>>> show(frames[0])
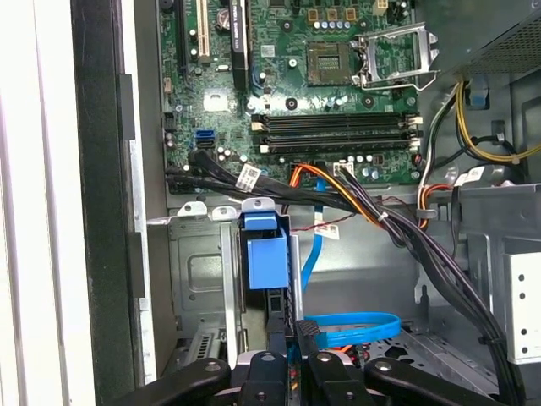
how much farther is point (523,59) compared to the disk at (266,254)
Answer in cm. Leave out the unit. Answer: 9.9
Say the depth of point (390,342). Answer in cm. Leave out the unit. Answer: 31.7
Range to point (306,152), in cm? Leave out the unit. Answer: 31.4
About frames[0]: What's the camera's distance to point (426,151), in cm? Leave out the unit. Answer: 33.5
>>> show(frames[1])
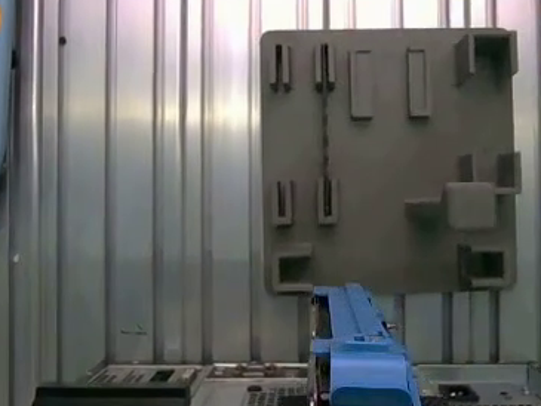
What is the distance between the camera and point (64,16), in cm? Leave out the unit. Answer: 50.9
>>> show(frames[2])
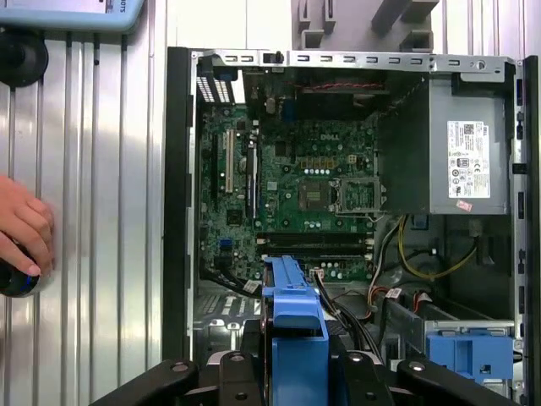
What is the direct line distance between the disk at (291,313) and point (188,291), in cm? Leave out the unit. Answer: 20.7
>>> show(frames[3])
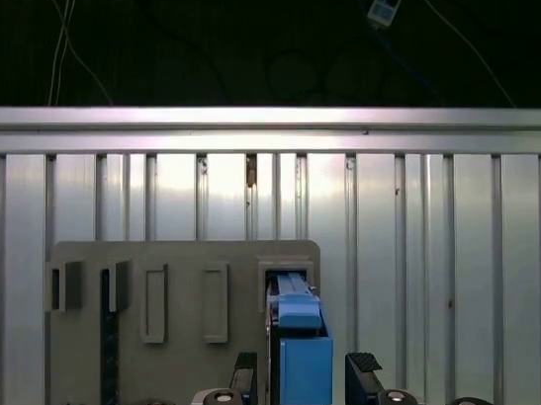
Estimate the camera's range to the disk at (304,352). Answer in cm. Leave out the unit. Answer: 15.0
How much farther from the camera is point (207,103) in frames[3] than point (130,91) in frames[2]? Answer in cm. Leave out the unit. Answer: 69.7
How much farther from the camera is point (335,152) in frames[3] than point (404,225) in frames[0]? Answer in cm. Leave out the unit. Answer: 5.3
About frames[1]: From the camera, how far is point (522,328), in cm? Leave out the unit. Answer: 47.6
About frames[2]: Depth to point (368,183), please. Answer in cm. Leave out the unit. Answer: 47.2
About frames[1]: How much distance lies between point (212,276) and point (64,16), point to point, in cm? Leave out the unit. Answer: 25.2
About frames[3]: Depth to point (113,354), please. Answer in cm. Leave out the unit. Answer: 28.9
